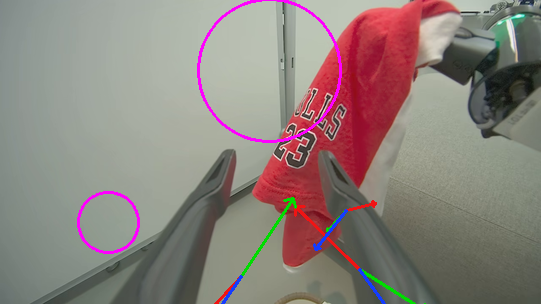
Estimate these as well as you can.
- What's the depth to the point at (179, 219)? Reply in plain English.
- It's about 66 mm away.
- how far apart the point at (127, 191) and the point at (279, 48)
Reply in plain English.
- About 623 mm, straight-line.
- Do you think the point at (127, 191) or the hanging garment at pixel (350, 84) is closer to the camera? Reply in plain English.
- The hanging garment at pixel (350, 84), by the look of it.
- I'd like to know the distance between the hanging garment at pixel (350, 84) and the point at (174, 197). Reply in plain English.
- approx 619 mm
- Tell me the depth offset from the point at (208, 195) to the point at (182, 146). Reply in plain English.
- It's 501 mm deeper.
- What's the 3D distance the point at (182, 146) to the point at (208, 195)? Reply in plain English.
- Just about 549 mm.
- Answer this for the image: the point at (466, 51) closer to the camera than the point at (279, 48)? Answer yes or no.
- yes
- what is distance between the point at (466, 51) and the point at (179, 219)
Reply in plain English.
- That's roughly 177 mm.
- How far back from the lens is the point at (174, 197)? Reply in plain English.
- Its depth is about 614 mm.
